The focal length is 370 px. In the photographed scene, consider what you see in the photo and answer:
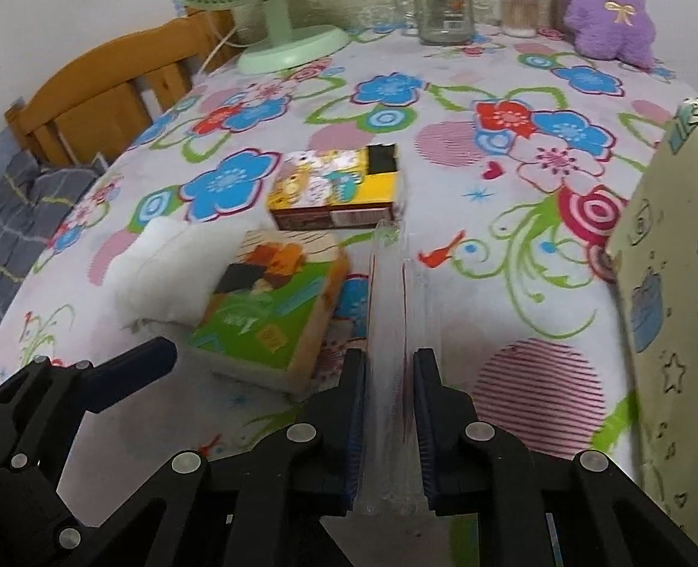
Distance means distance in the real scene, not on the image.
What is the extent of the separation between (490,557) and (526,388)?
9.7 centimetres

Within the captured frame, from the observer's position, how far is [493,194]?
0.665 feet

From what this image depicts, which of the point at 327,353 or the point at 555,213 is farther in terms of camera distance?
the point at 555,213

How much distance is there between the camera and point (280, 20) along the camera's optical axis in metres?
0.423

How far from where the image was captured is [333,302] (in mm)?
163

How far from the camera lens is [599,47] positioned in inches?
12.25

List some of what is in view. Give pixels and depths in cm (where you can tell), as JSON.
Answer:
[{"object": "purple plush toy", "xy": [607, 2], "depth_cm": 27.5}, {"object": "green tissue pack", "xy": [269, 319], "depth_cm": 15.0}, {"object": "long clear plastic pack", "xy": [390, 288]}, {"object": "white padded cushion", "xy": [173, 275], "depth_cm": 17.8}, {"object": "yellow cartoon-print pack", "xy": [335, 192], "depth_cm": 19.3}]

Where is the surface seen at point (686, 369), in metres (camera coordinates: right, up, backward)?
(0.100, -0.028, -0.075)

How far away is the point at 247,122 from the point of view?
13.11 inches

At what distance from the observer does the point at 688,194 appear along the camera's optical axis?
0.251ft

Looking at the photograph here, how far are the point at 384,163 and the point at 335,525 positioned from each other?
17.8cm

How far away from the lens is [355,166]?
20.4cm

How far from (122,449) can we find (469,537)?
16.1cm

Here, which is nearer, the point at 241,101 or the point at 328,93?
the point at 328,93

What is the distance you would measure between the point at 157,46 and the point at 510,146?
69.6 centimetres

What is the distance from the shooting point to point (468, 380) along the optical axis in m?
0.140

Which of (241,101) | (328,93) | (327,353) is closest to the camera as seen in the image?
(327,353)

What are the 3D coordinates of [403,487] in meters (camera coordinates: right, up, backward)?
(0.016, -0.067, -0.107)
